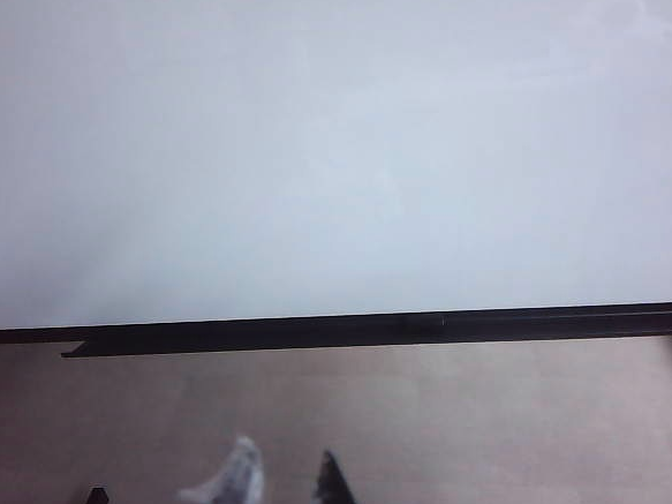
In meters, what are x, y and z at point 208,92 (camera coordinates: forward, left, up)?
(0.370, 0.090, 0.111)

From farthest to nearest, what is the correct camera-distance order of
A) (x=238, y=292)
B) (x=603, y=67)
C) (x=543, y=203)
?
(x=238, y=292), (x=543, y=203), (x=603, y=67)

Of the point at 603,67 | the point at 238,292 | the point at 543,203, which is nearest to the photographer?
the point at 603,67

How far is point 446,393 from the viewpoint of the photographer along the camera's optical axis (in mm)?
478

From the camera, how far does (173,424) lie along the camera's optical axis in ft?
1.481

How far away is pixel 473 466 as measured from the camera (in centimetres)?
43.0

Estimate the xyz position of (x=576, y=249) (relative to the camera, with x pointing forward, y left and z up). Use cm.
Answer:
(42.0, -19.3, 0.2)

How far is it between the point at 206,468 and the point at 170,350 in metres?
0.111

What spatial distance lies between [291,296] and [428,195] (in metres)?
0.151

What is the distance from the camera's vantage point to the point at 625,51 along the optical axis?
0.341 meters

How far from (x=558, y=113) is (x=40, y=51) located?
35.8 cm

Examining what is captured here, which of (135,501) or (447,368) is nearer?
(135,501)

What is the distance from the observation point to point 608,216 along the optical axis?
1.323 ft

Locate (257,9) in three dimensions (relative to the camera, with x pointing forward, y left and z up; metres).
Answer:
(0.335, 0.049, 0.153)

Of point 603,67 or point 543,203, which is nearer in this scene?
point 603,67

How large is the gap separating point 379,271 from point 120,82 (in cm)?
24.2

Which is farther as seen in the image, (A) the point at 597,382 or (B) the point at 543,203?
(A) the point at 597,382

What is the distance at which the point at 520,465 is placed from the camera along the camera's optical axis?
1.412ft

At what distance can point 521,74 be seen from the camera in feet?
1.147

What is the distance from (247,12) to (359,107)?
0.094 metres

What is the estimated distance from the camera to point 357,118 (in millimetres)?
370

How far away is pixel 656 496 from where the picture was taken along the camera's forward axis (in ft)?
1.354

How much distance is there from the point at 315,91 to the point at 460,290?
0.205 meters
